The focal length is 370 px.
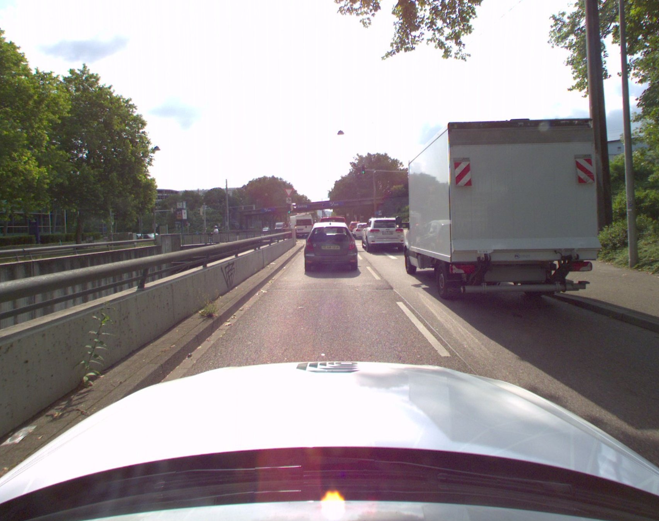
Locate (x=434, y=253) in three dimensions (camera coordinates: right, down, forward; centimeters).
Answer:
(201, -15, 722)

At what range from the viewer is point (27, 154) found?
2271cm

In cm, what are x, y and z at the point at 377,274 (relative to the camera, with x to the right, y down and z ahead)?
(140, 39, 1105)

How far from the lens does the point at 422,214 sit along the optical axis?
8101mm

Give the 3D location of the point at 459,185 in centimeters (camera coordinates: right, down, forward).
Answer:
(229, -131, 653)

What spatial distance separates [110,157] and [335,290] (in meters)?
33.6

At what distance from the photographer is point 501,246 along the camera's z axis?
648 cm

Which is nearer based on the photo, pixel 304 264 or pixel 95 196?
pixel 304 264

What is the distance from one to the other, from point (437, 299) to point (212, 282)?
432 centimetres

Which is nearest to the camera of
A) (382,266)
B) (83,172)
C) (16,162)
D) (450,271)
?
(450,271)

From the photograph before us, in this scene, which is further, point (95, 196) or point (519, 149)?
point (95, 196)

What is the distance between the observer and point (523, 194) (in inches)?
254

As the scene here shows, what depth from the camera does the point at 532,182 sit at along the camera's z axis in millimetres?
6454

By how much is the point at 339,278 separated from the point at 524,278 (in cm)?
460

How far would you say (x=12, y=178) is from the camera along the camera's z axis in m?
22.8

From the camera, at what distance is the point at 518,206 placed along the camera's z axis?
649cm

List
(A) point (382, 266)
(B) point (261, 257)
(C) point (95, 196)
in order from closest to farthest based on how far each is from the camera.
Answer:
(B) point (261, 257) < (A) point (382, 266) < (C) point (95, 196)

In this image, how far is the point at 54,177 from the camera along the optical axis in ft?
83.5

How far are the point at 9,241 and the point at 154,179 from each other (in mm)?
15116

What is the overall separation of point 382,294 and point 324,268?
4959 millimetres

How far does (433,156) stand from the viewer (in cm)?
692

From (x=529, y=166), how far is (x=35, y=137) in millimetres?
31183

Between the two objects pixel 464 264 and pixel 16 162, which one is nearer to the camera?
pixel 464 264
